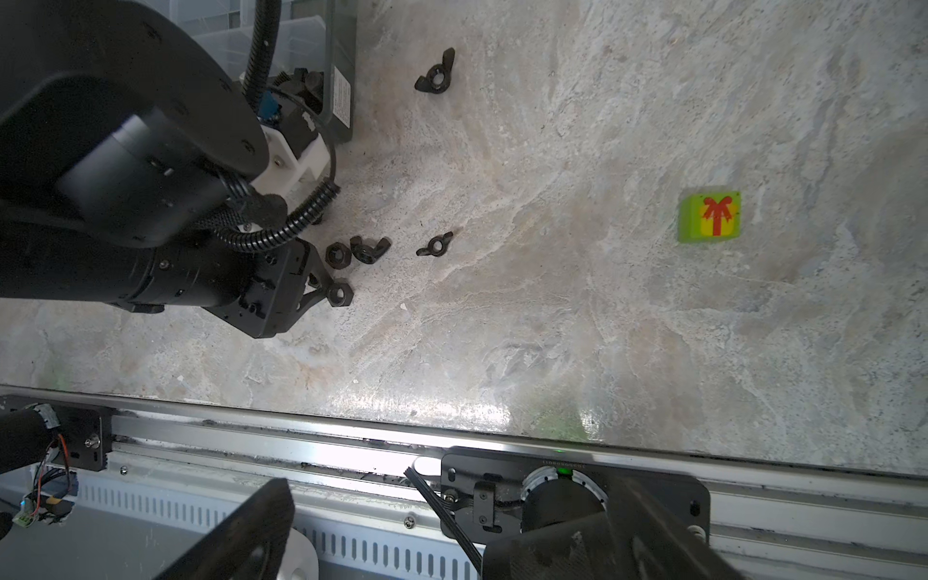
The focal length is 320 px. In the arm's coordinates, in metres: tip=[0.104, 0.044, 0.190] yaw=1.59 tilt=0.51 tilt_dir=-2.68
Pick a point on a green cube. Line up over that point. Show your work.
Green cube: at (710, 221)
Going straight down, the gripper lands at: (504, 366)
Offset right in the image ≈ 0.141 m
Offset up in the image ≈ 0.103 m
Image right, in the arm's axes = (cos(yaw), sin(yaw)) = (cos(1.59), sin(1.59)) = (-0.019, 1.000)
Image up, in the arm's axes = (-sin(yaw), cos(yaw)) = (-1.000, -0.019)
Move = offset right × image right + offset up × image up = 0.141 × (-0.019, 1.000) + 0.103 × (-1.000, -0.019) = (-0.106, 0.139) m
Goal = tip + move = (0.104, 0.044) + (-0.106, 0.139) = (-0.002, 0.183) m
Distance to move = √((-0.106)² + 0.139²) = 0.175 m
Already lined up (within 0.02 m)? 0.175 ≥ 0.02, so no
